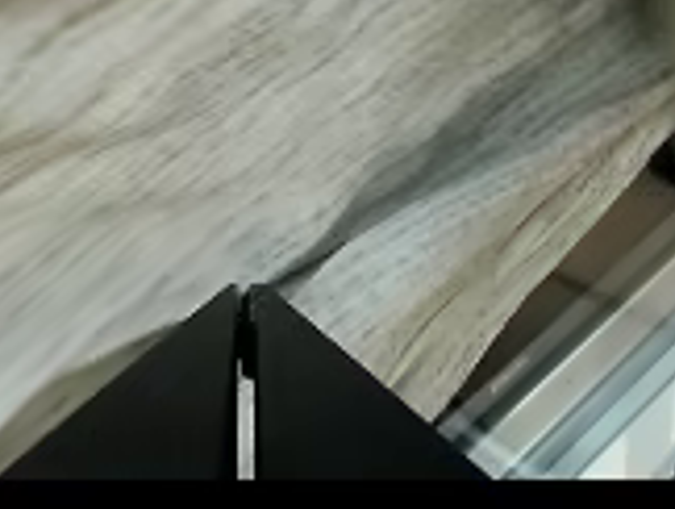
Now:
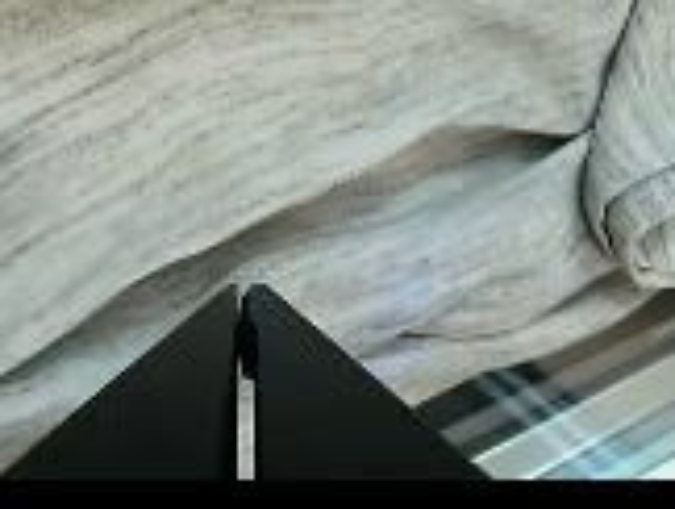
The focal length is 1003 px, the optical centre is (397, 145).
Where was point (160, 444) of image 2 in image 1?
on the gripper
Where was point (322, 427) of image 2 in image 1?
on the gripper
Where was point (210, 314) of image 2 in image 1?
on the gripper
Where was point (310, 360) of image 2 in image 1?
on the gripper
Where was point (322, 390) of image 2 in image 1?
on the gripper
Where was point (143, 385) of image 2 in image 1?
on the gripper
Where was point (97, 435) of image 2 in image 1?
on the gripper
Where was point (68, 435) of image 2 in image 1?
on the gripper
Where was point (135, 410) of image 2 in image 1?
on the gripper
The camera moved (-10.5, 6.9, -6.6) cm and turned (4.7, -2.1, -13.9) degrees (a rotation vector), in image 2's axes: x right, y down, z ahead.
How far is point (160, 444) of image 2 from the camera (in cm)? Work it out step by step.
In image 1: it moves with the camera, so can't triangulate
Depth by eye ~ 10.6 cm
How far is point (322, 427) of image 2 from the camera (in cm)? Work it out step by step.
In image 1: it moves with the camera, so can't triangulate
Depth by eye ~ 11.0 cm
